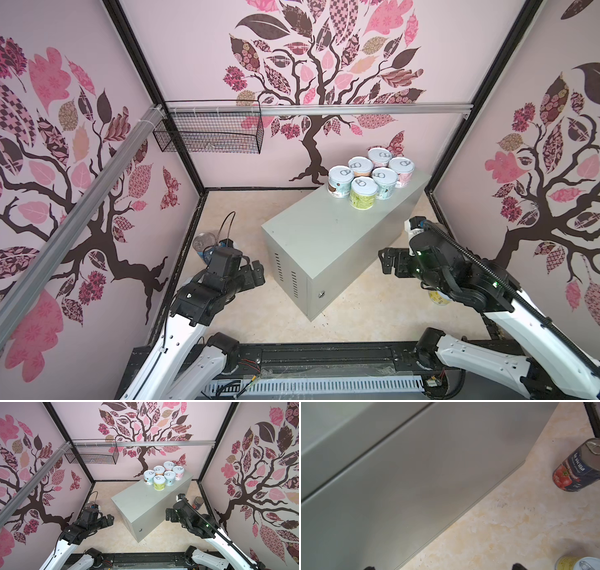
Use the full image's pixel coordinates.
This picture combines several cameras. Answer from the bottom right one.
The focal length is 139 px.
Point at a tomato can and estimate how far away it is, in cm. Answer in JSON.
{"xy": [587, 465], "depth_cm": 27.5}
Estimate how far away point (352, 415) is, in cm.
7.2
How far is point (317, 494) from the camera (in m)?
0.087
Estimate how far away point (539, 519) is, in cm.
35.2
